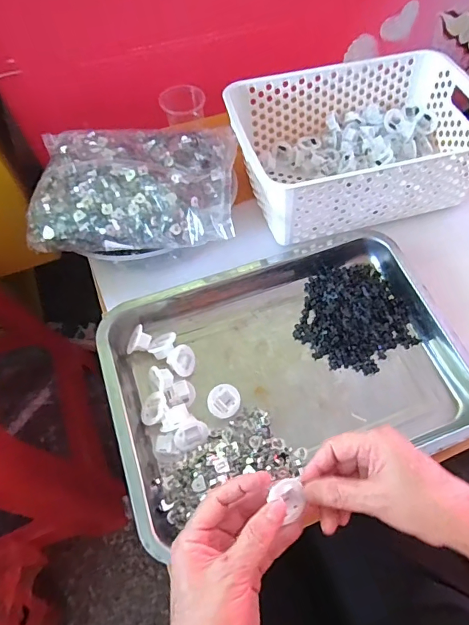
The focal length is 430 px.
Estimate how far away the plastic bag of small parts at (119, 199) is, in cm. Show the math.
Opposite edges: (29, 200), (235, 196)
True size ≈ 25.1 cm
Size in pixels = √((235 − 29)² + (200 − 196)²) = 206 px
Distance from the camera = focal length × true size / size in pixels = 430 × 25.1 / 206 = 52.4 cm
